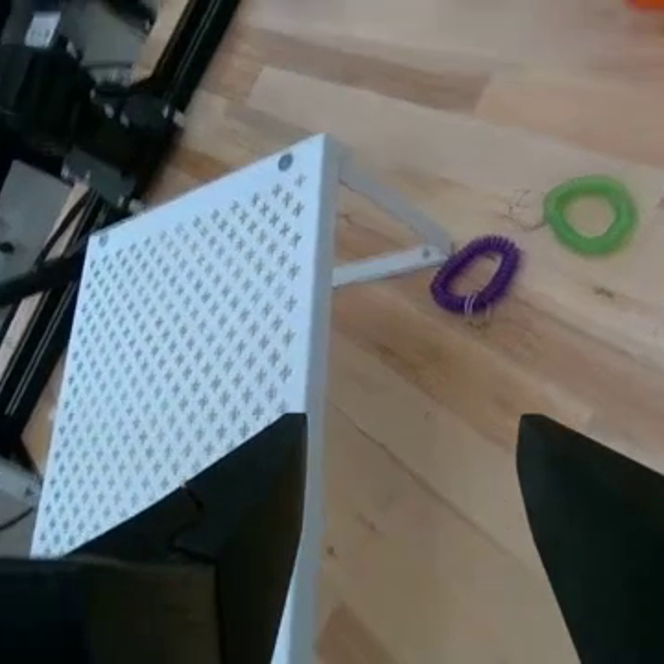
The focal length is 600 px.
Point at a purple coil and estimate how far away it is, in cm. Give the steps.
Pixel: (473, 303)
Endpoints: (445, 308), (510, 242)
Size in pixels = √((510 - 445)² + (308 - 242)²) = 93 px
Actual size ≈ 5.7 cm
Distance from the camera = focal length × actual size / size in pixels = 600 × 5.7 / 93 = 36.8 cm
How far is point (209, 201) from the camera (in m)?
0.339
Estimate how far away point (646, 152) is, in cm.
33.3
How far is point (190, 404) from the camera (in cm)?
30.5
